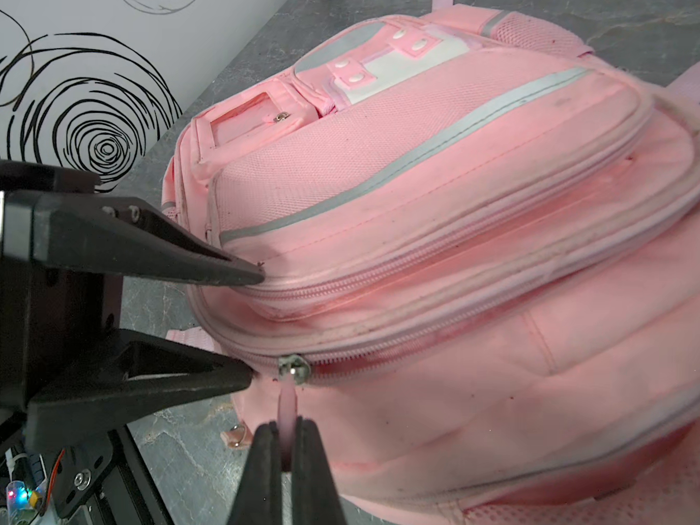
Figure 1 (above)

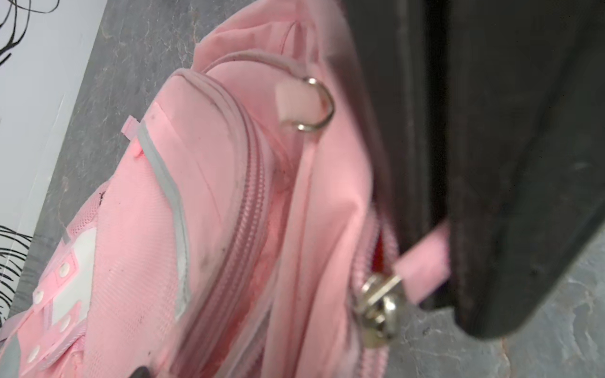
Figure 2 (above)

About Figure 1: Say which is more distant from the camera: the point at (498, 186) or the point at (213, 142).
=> point at (213, 142)
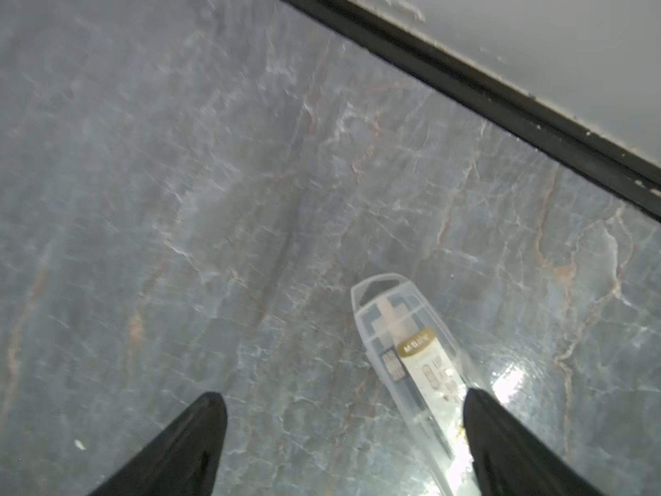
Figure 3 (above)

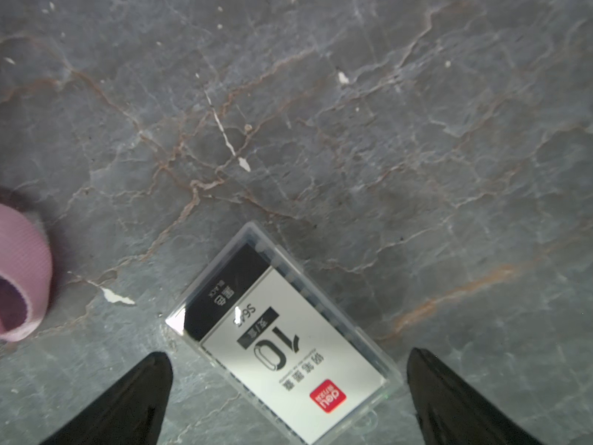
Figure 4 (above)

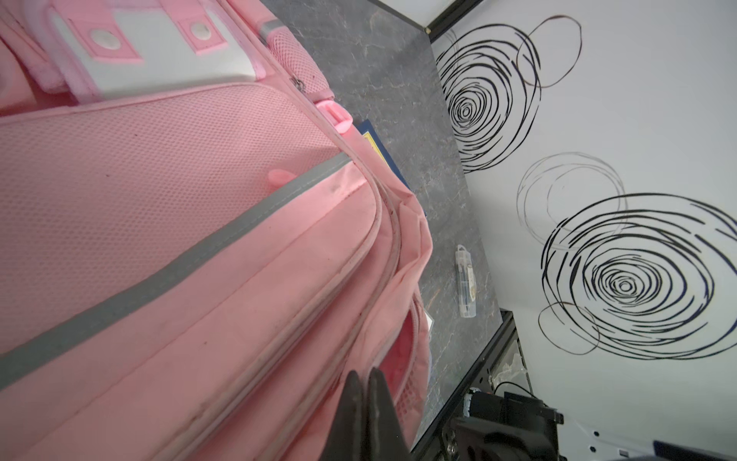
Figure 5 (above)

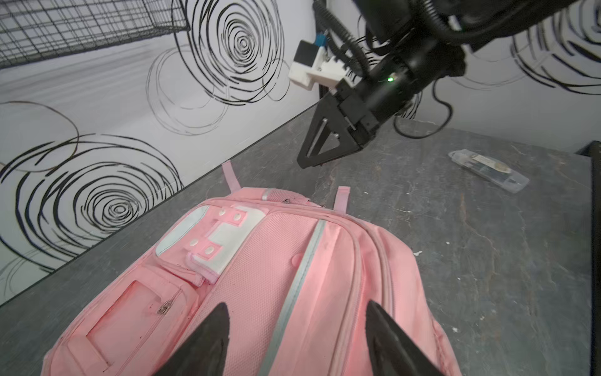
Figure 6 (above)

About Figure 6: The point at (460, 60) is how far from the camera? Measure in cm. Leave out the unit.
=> 22.3
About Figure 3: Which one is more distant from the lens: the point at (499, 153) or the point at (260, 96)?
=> point at (260, 96)
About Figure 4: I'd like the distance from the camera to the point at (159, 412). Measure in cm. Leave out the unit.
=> 8.7
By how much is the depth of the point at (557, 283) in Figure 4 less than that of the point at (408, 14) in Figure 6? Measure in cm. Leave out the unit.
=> 9.9
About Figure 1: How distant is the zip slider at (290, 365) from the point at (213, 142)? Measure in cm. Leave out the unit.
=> 21.7
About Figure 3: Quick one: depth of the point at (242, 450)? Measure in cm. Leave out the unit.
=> 18.2
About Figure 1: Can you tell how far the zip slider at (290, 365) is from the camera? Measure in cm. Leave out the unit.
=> 14.3
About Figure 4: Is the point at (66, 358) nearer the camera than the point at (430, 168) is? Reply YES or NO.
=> NO
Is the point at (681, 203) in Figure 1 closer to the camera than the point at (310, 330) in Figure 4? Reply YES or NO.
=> NO
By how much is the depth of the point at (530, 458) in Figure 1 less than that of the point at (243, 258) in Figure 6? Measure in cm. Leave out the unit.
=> 9.3
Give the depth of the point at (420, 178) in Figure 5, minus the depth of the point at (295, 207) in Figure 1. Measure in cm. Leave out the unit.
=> 32.8
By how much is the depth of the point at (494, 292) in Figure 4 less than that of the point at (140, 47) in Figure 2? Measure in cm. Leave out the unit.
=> 36.9
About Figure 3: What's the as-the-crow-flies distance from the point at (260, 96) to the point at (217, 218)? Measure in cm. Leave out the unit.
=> 9.4
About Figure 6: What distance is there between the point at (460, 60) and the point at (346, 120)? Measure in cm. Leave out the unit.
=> 13.2
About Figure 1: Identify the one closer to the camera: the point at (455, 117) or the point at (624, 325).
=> point at (624, 325)
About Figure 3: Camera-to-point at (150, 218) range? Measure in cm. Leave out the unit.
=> 22.1
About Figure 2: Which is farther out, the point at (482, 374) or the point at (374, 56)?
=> point at (482, 374)
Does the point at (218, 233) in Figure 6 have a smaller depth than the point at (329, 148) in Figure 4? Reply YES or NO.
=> NO
